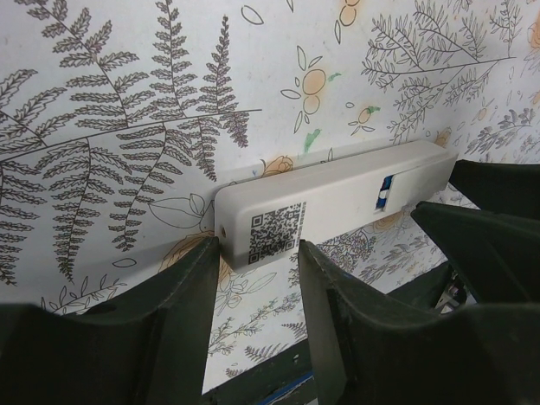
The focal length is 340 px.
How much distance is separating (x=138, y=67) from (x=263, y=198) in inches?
2.54

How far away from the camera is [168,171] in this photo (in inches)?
5.04

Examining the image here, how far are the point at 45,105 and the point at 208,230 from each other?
8.0cm

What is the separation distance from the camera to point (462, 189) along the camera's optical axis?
0.228 metres

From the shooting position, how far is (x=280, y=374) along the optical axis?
281 mm

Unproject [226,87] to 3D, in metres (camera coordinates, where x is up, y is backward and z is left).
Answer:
(0.042, -0.125, 0.016)

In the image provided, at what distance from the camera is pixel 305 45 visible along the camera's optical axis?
0.136m

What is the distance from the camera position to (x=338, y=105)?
0.162 metres

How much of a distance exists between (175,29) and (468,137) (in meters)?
0.235

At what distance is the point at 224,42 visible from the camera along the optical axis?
116mm

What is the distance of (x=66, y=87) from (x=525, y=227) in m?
0.197

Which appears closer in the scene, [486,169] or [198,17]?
[198,17]

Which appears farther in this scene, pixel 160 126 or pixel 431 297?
pixel 431 297

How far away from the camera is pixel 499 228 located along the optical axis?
16.8 cm

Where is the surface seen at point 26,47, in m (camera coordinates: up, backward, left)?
(0.041, -0.087, 0.064)

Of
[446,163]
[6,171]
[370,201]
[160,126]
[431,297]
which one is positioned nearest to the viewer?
[6,171]

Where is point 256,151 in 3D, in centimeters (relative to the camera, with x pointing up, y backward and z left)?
(2.2, -14.8, 0.6)

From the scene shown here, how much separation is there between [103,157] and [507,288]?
20.0 centimetres

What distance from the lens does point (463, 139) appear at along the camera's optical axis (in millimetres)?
254

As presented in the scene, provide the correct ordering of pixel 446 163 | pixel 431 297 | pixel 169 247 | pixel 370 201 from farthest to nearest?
pixel 431 297
pixel 446 163
pixel 370 201
pixel 169 247

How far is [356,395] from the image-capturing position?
0.219 ft

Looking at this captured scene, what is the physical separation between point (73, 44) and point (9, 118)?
0.027 m

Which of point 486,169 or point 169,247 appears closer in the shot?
point 169,247
